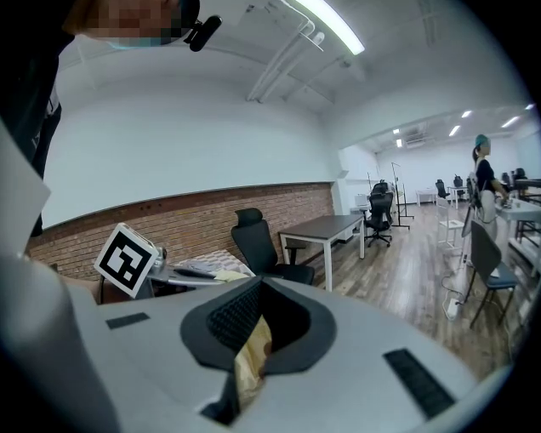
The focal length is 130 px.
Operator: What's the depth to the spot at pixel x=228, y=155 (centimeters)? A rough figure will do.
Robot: 133 centimeters
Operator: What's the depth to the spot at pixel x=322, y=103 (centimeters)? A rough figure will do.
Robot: 210 centimeters
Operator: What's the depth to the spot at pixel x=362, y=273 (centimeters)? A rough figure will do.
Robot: 150 centimeters
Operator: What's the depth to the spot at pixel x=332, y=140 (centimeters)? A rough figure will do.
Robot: 241 centimeters
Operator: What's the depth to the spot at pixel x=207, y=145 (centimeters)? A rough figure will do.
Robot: 119 centimeters
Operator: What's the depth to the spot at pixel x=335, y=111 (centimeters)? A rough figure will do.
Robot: 213 centimeters
